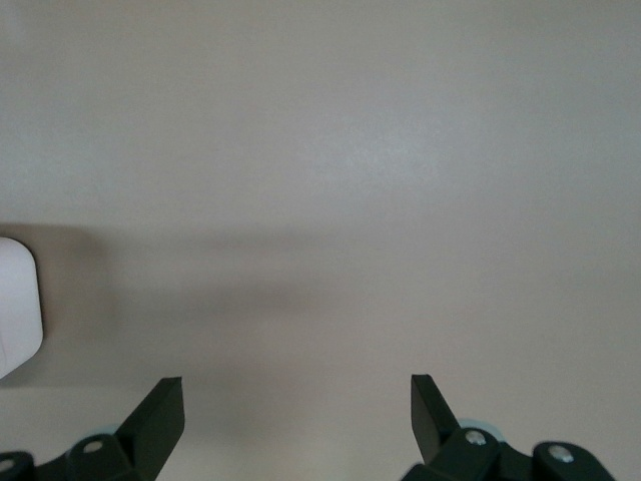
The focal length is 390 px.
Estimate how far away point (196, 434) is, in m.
0.639
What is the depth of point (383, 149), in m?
0.572
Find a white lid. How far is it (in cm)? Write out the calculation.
Pixel: (21, 320)
Edges: (21, 245), (21, 363)
Size in the image = 363 - 245 = 118 px
Actual size ≈ 17.2 cm
Distance = focal length · actual size / size in the image = 390 · 17.2 / 118 = 56.8 cm
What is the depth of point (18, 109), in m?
0.563
